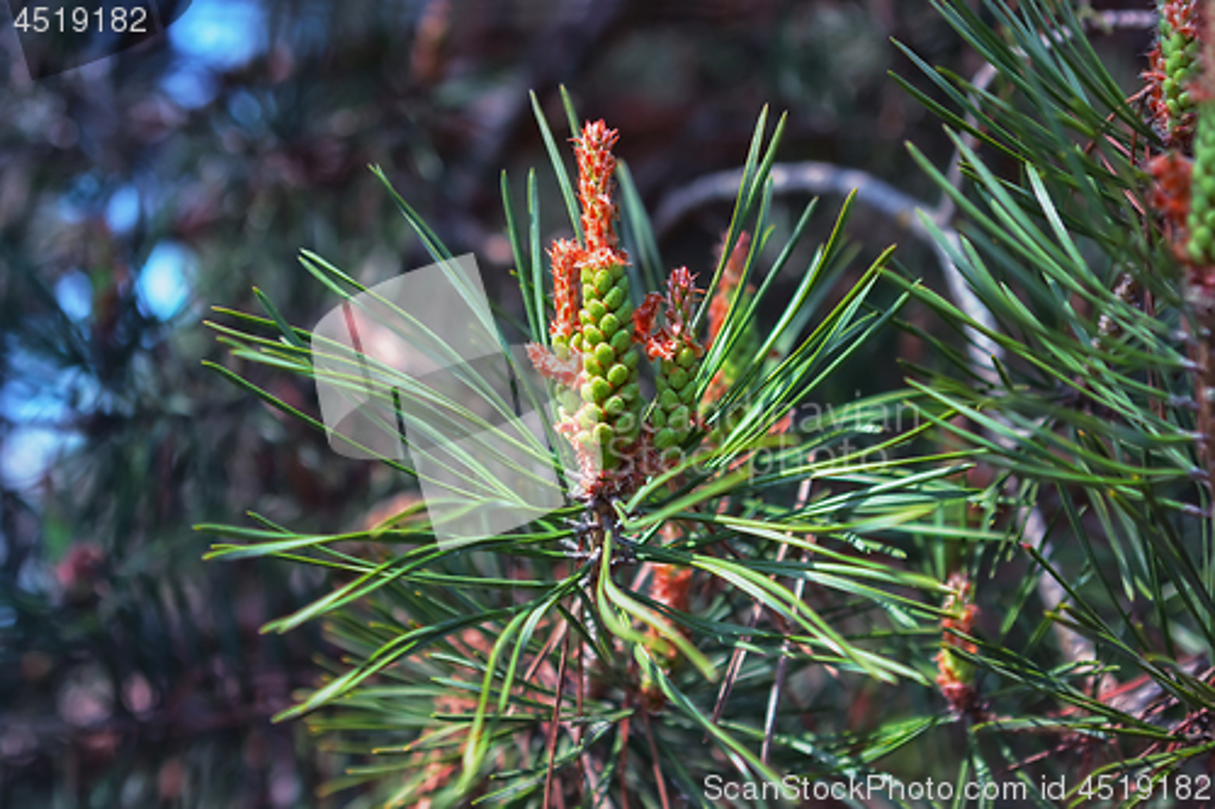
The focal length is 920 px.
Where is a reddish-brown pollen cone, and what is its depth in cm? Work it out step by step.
Pixel: (596, 185)
Edge pixels: (594, 122), (598, 251)
Size in pixels = sqrt((598 - 594)**2 + (251 - 122)**2) = 129 px
True size ~ 2.2 cm
Distance from the camera = focal length * true size / size in pixels = 920 * 2.2 / 129 = 15.7 cm
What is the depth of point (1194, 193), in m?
0.13
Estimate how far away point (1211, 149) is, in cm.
13.2
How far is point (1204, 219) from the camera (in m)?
0.14
